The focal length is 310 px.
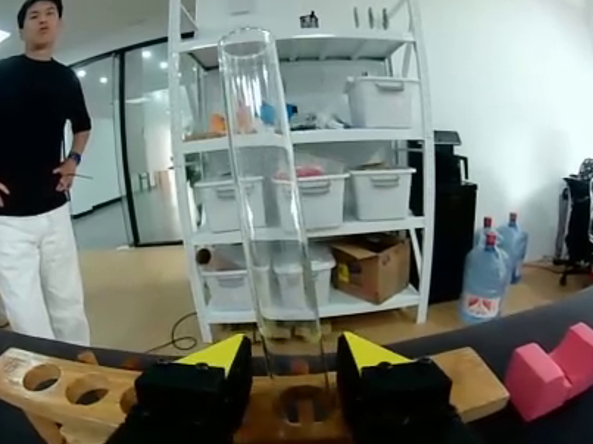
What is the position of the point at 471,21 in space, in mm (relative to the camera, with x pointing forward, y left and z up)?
(1543, -1183, 1381)

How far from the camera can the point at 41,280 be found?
2.831 ft

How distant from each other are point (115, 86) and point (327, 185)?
3.006 meters

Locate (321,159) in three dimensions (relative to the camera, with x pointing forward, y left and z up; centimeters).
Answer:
(124.9, -10.1, 25.5)

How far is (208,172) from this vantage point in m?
1.761

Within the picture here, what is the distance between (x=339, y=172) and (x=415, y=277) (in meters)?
0.824

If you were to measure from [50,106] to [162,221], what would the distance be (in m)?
2.572

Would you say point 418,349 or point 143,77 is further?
point 143,77

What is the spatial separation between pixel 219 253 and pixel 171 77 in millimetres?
915

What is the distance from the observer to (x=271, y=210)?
97 mm

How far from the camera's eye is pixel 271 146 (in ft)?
0.324

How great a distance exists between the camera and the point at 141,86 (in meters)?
2.856

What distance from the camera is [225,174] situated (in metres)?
1.671

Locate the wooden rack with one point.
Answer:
(43, 381)

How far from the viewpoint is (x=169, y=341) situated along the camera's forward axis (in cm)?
154.0

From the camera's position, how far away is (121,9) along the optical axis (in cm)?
229.3

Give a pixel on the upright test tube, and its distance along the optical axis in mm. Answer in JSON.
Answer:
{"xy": [264, 177], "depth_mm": 98}

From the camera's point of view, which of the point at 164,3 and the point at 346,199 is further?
the point at 164,3

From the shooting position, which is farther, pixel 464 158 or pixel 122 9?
pixel 122 9
